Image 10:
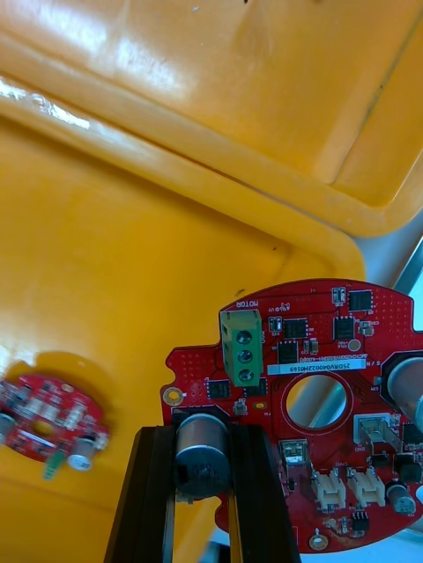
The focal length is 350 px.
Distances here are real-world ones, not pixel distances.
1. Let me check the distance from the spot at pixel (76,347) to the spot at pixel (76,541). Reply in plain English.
I get 0.162 m.
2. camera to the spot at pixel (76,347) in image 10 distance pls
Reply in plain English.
Estimated at 0.247 m.
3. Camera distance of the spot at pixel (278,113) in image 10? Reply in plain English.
Looks like 0.208 m.
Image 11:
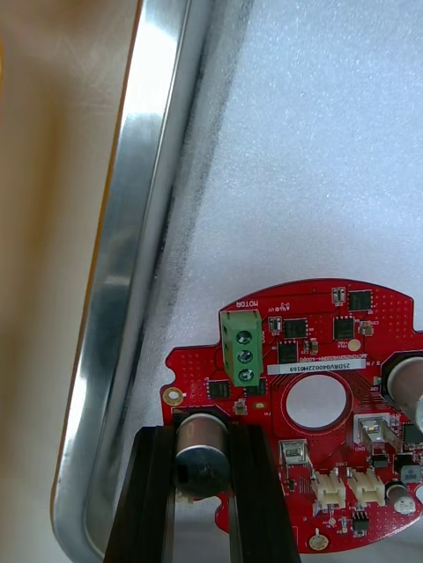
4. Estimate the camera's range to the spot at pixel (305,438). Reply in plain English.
It's about 0.119 m away.
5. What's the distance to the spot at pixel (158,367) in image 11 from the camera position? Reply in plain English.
The camera is 0.131 m from the spot at pixel (158,367) in image 11.
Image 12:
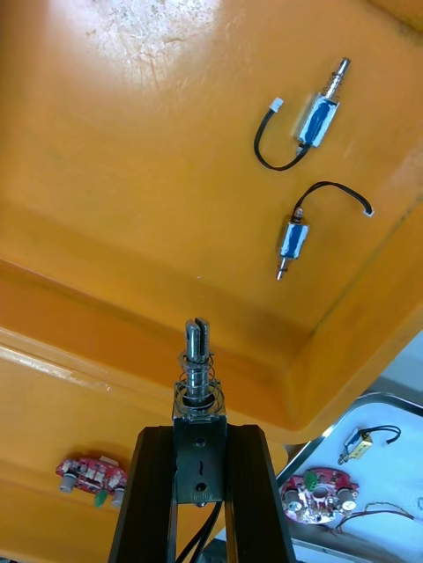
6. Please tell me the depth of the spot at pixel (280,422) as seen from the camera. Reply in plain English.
It's 0.279 m away.
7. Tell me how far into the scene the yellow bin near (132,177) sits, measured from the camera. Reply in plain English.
I'd estimate 0.251 m.
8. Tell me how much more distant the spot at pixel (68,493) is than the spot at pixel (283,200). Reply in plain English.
0.137 m.
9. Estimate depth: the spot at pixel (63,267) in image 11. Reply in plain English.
That's 0.127 m.
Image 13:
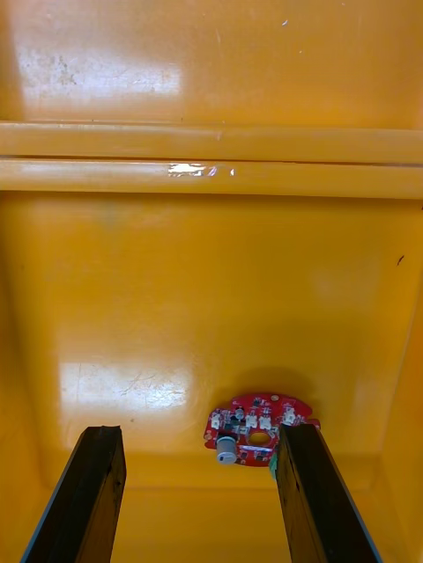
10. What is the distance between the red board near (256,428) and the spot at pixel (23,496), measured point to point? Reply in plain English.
0.202 m
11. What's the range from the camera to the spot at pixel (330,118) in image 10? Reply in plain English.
It's 0.210 m away.
